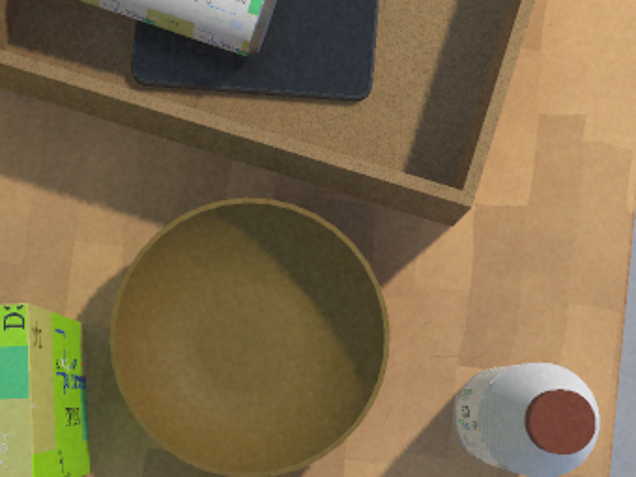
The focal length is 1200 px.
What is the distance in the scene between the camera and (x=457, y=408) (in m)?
0.698

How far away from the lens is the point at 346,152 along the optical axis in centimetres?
73.1

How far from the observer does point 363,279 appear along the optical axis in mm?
688

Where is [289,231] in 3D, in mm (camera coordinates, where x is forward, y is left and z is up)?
(702, 17, 4)

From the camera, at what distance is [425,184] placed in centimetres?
65.7

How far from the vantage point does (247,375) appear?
27.99 inches

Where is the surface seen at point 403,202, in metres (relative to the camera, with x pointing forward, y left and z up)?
(0.703, -0.049, 0.020)

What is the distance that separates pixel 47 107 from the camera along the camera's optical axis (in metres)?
0.732

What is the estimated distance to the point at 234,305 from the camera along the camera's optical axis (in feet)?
2.349

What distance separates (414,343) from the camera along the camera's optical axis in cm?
72.0
